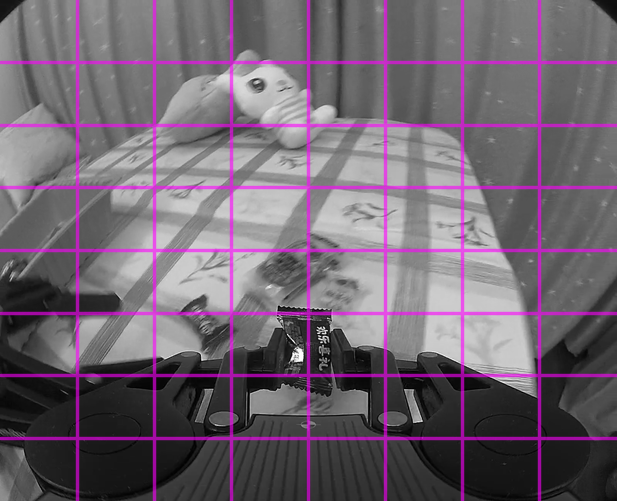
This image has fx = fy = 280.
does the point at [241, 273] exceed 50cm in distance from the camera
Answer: no
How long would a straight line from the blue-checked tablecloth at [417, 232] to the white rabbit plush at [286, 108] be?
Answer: 28.5cm
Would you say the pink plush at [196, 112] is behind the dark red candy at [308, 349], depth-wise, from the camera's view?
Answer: yes
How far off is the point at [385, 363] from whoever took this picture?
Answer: 8.4cm
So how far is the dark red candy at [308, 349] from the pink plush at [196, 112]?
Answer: 49.4cm
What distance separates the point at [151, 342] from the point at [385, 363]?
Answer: 19.3cm
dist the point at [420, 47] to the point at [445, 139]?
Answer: 24.0cm
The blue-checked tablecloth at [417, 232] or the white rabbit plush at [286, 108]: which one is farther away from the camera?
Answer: the white rabbit plush
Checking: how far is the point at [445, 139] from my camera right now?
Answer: 49.2cm
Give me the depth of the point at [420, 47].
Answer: 47.2cm
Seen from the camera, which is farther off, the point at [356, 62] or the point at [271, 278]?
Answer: the point at [356, 62]
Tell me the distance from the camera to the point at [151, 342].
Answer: 20.2cm
